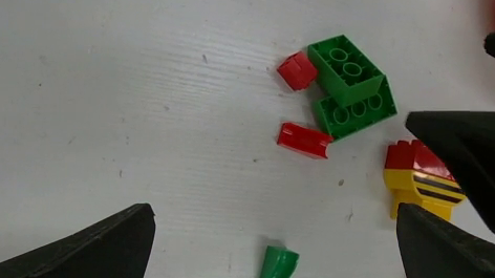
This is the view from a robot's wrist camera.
Q: Which side of the fingers is the block at <351, 79> on, and how far over? Roughly is fine.
A: Right by 5 centimeters
Q: What advance is still needed to bring the fingertips level with the block at <351, 79>? Roughly is fine.
A: 14 centimeters
